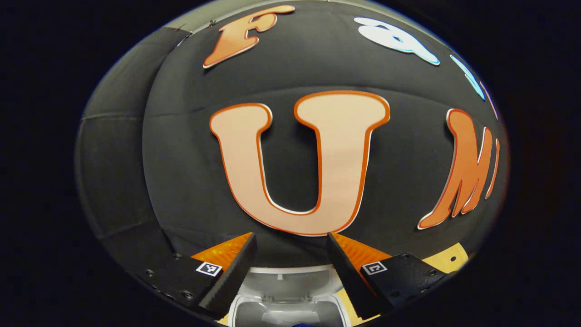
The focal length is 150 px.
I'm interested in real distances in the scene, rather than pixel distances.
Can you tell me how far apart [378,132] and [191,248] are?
0.706 m

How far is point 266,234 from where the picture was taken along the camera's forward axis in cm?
32.9

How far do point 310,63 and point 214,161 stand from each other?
0.334m

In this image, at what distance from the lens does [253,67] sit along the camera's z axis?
0.842 ft

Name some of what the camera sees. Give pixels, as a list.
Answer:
- lid (290,277)

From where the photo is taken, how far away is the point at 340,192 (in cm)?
22.6

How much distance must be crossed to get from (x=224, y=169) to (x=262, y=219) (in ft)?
0.525

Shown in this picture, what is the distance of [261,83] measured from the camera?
0.842 feet

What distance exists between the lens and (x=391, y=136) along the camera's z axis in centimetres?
20.0

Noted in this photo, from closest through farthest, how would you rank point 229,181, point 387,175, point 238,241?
1. point 238,241
2. point 387,175
3. point 229,181

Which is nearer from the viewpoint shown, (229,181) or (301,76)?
(301,76)

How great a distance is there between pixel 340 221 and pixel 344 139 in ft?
0.560

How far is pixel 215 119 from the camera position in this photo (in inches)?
10.90

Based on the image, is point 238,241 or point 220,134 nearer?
point 238,241

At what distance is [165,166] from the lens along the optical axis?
0.317 meters

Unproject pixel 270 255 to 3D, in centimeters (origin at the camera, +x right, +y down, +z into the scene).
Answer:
(-5.7, 30.2, 35.3)

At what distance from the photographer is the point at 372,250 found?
87 millimetres

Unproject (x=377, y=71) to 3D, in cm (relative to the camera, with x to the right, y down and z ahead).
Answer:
(17.3, -21.1, 18.9)
